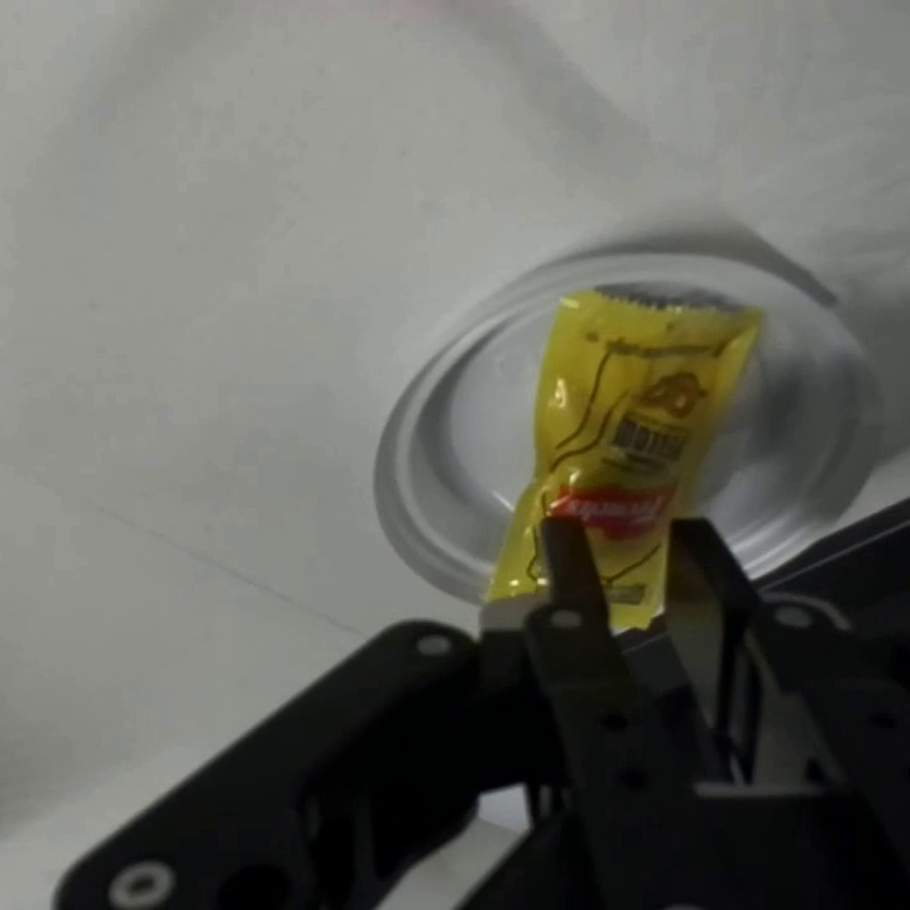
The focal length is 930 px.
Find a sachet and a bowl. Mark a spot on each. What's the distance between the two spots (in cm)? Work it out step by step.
Sachet: pixel (645, 418), depth ≈ 16.4 cm
Bowl: pixel (478, 424), depth ≈ 18.1 cm
Offset across the image ≈ 2.9 cm
Depth offset = 18.1 − 16.4 = 1.7 cm
Straight-line distance = √(offset across the image² + depth offset²) = √(2.9² + 1.7²) = 3.4 cm
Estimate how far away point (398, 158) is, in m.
0.139
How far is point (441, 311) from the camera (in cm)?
16.1
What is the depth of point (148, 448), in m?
0.181
